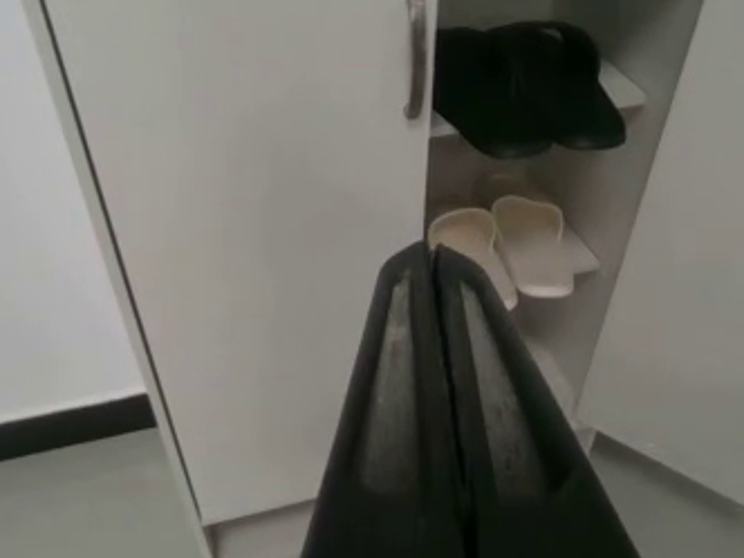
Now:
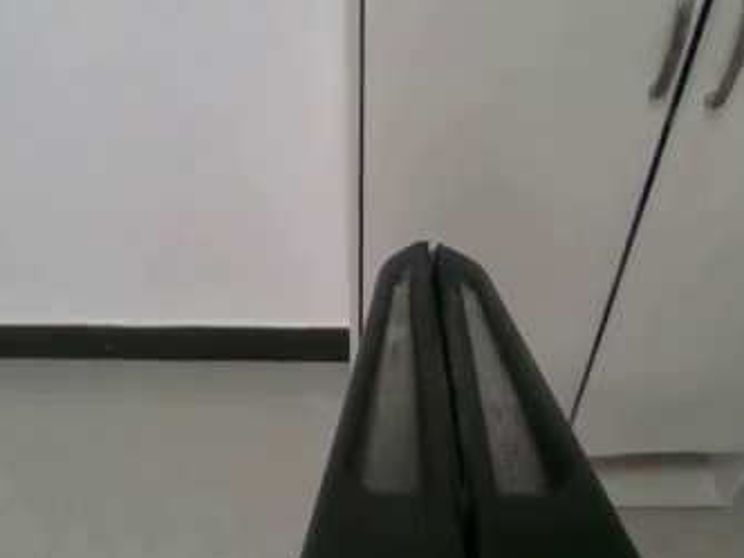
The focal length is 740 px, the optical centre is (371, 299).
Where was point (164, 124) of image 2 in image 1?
out of view
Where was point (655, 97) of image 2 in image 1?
[411, 117]
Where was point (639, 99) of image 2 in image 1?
[396, 122]
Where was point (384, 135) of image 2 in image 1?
[125, 209]
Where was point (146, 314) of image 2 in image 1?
out of view
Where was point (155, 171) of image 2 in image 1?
out of view
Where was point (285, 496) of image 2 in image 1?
out of view
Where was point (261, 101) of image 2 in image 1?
[4, 173]
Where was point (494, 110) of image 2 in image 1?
[243, 161]
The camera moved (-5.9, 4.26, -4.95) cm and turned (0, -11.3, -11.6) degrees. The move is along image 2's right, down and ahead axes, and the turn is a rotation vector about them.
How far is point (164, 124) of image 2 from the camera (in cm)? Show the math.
Match in image 1: out of view, so can't triangulate
Depth by eye ~ 86.6 cm
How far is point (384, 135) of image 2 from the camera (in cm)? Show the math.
Match in image 1: (125, 209)
Lens distortion: small
With the camera's turn undone = (125, 209) rotated by (0, 11.3, 11.6) degrees = (300, 181)
Parallax in x = 300 - 384 = -84 px
Pixels from centre = 300 - 371 = -71 px
Depth = (focal length * move right - pixels from centre * move ahead) / parallax = (740 * (-5.9) - (-71) * (-4.95)) / (-84) = (-4366 - 351.45) / (-84) = -4717.45 / (-84) = 56.2 cm
